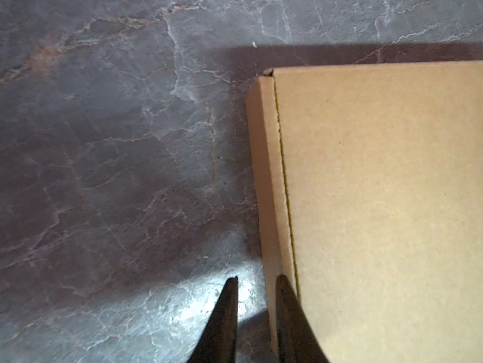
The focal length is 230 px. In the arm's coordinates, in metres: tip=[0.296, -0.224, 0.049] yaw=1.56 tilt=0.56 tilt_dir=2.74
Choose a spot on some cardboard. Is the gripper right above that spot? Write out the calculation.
Cardboard: pixel (419, 198)
Going straight down, the gripper lands at: (238, 255)
Gap right in the picture ~ 0.086 m
Gap up in the picture ~ 0.033 m
Picture right, in the arm's axes = (cos(yaw), sin(yaw)) = (cos(1.56), sin(1.56)) = (0.011, 1.000)
Picture up, in the arm's axes = (-sin(yaw), cos(yaw)) = (-1.000, 0.011)
Move = gap right * picture right + gap up * picture up = 0.086 * (0.011, 1.000) + 0.033 * (-1.000, 0.011) = (-0.032, 0.086) m
New position = tip + move = (0.296, -0.224) + (-0.032, 0.086) = (0.264, -0.138) m
Distance to move = sqrt((-0.032)**2 + 0.086**2) = 0.092 m
Lined up (within 0.02 m)? 0.092 >= 0.02, so no
